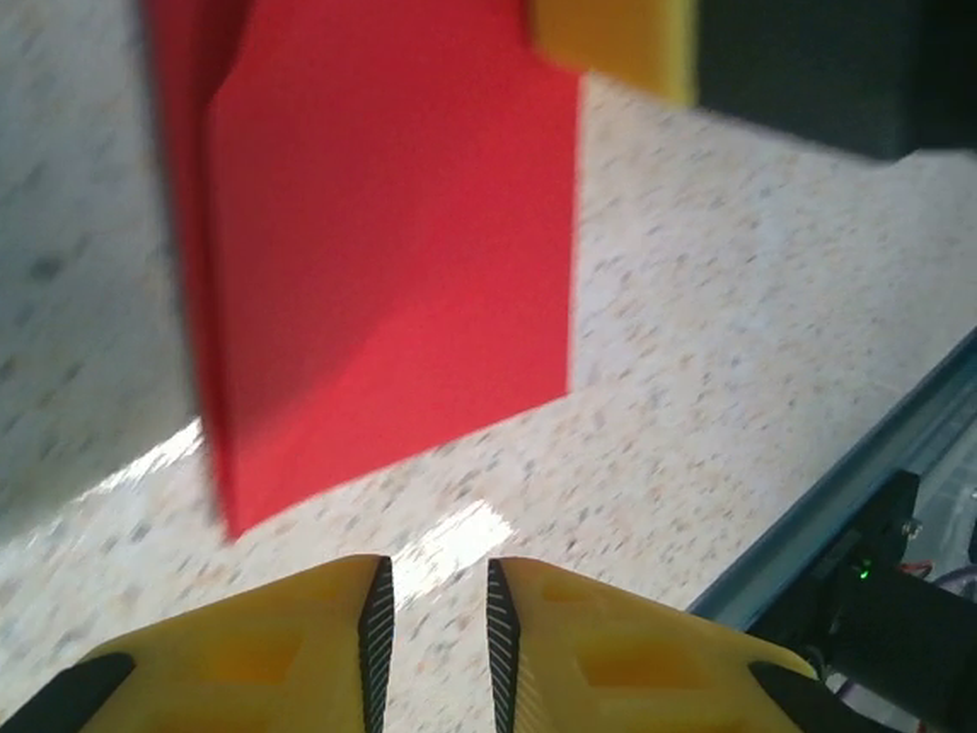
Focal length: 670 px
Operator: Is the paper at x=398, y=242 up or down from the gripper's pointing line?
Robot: The gripper should go up.
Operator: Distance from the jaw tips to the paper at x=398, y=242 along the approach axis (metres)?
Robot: 0.056 metres or so.
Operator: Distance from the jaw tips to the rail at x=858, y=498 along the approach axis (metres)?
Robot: 0.220 metres or so.
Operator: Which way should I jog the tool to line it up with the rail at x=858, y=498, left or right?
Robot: right
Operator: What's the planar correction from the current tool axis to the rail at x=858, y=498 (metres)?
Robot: Go 0.230 metres to the right and 0.168 metres down.
